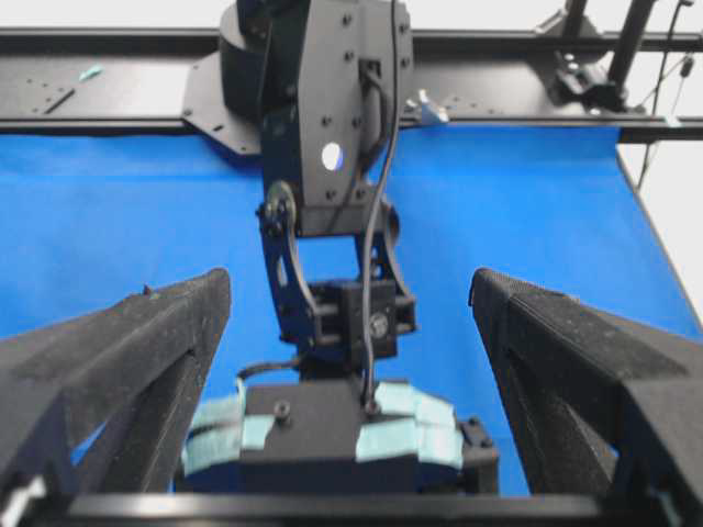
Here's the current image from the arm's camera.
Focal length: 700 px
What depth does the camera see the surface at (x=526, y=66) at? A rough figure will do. About 77 cm
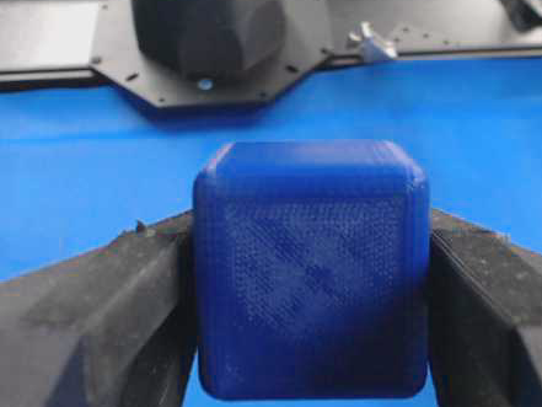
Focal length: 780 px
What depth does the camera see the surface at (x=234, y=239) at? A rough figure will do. About 13 cm
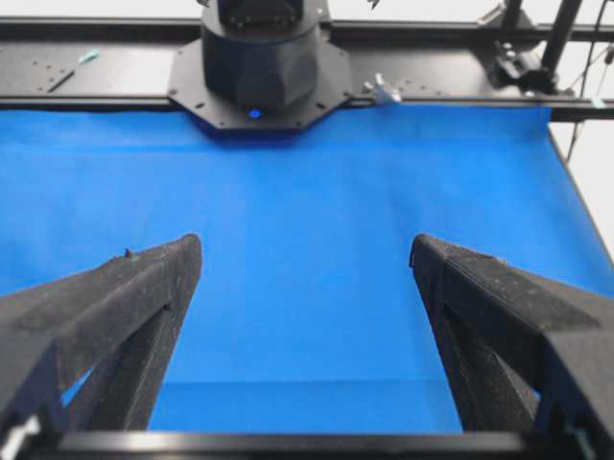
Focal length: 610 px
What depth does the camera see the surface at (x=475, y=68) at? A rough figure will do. About 74 cm
